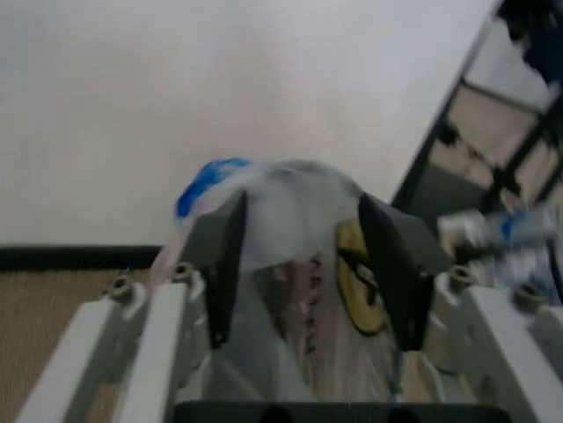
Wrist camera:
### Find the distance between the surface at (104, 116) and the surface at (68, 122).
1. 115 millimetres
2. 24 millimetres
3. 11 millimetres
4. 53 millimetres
4. 53 millimetres

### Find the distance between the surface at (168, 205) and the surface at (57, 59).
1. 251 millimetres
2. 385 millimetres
1. 251 millimetres

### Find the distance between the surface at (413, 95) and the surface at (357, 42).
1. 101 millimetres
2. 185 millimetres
2. 185 millimetres

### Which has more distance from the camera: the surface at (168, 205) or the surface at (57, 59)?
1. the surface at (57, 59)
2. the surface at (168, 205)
2. the surface at (168, 205)

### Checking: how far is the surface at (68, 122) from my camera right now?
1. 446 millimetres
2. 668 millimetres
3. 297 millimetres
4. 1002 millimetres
1. 446 millimetres

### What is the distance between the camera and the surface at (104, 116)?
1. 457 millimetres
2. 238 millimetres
1. 457 millimetres

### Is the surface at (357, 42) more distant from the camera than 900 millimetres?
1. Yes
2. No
2. No

